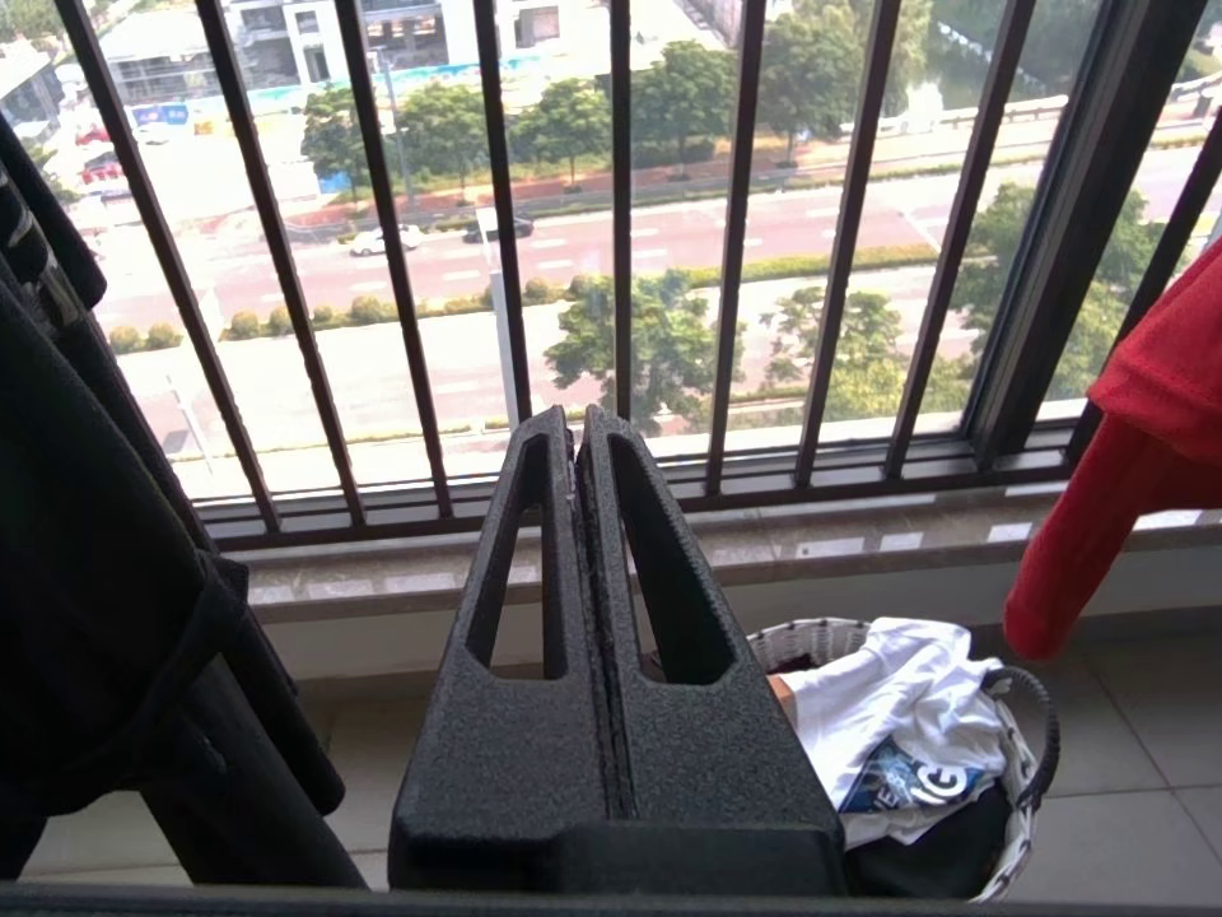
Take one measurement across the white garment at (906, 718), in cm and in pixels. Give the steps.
Actual span ≈ 21.1 cm
Opposite edges: (868, 630), (948, 813)
Span in the image = √((948 - 868)² + (813 - 630)²) = 200 px
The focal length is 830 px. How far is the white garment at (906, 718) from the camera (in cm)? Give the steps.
Depth = focal length × actual span / span in the image = 830 × 21.1 / 200 = 87.6 cm
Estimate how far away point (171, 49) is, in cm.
85.2
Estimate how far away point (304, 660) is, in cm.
131.6
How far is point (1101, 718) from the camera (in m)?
1.217
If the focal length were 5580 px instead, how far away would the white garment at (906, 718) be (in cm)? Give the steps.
Depth = focal length × actual span / span in the image = 5580 × 21.1 / 200 = 588.7 cm
